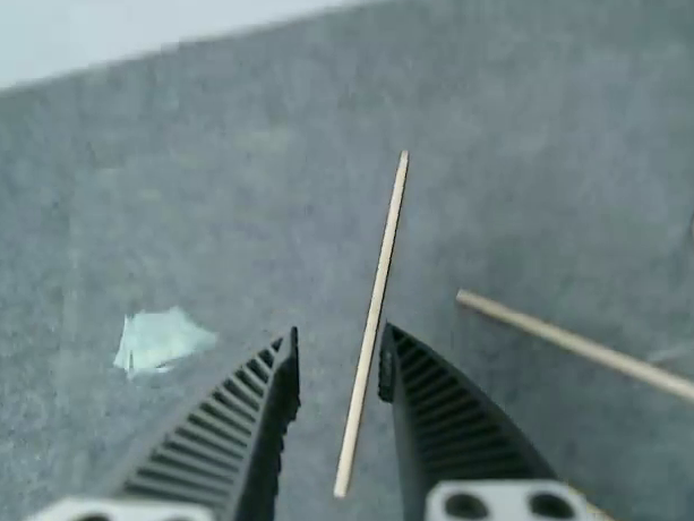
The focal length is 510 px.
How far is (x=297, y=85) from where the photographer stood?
355 mm

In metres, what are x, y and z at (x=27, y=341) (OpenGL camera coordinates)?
(-0.188, -0.048, -0.300)

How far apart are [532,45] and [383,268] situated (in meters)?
0.19

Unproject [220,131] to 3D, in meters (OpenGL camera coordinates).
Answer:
(-0.086, 0.087, -0.347)

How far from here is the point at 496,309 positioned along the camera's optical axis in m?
0.26

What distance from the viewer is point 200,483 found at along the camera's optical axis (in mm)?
80

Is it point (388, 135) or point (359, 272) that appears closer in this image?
point (359, 272)

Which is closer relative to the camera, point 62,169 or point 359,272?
point 359,272

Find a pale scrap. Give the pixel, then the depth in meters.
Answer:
(162, 340), 0.286 meters

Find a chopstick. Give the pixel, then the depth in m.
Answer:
[373, 316], 0.271 m

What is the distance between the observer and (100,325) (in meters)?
0.30

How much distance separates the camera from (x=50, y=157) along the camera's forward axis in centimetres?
36.1

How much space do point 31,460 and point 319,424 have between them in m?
0.16

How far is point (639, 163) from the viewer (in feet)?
0.95

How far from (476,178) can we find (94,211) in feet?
0.80

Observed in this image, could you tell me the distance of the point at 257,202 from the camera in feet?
1.04

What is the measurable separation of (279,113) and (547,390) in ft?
0.78

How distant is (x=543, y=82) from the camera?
0.32m
